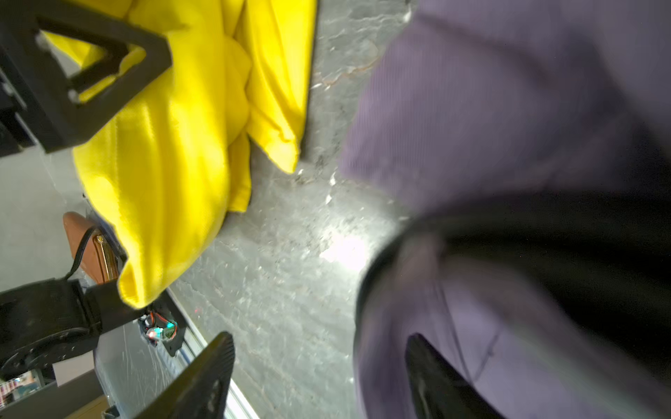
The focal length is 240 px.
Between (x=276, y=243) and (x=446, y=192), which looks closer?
(x=446, y=192)

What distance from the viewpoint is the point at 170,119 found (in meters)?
0.153

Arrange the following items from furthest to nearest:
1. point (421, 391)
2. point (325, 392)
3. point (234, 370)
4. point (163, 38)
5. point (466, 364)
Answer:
1. point (234, 370)
2. point (325, 392)
3. point (163, 38)
4. point (466, 364)
5. point (421, 391)

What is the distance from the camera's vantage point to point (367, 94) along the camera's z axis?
0.139m

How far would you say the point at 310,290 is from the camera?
187mm

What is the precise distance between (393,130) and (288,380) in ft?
0.718

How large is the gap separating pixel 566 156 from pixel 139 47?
0.724 ft

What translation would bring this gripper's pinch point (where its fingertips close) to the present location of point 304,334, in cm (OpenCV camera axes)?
(-1.7, 4.7, 10.2)

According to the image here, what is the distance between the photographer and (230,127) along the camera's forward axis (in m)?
0.170

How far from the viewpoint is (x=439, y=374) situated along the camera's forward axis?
0.075 meters

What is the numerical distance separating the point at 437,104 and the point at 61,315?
42.7cm

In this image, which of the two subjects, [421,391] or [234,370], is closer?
[421,391]

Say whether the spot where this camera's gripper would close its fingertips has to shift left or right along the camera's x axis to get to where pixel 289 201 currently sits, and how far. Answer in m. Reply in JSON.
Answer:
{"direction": "left", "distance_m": 0.027}

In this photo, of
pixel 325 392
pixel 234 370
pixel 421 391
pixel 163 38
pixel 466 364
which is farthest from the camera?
pixel 234 370

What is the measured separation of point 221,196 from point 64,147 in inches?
3.07

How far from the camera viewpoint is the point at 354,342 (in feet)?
0.549

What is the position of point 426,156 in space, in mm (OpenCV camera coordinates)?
(55, -27, 126)

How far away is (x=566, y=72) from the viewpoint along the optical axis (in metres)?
0.094

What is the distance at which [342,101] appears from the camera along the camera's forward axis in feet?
0.488

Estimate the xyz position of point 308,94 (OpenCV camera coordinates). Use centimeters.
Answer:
(-1.1, -7.4, 16.2)

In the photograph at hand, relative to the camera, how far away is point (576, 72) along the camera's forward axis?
9.2 cm

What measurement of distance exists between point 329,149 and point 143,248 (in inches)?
5.21

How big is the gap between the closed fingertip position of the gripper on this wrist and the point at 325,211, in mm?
88

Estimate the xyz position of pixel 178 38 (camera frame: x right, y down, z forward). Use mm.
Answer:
(-92, -101, 149)

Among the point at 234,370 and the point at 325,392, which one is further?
the point at 234,370

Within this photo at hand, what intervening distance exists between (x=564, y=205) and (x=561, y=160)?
18 mm

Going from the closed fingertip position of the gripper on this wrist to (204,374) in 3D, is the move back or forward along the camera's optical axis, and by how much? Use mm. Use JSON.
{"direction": "back", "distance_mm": 27}
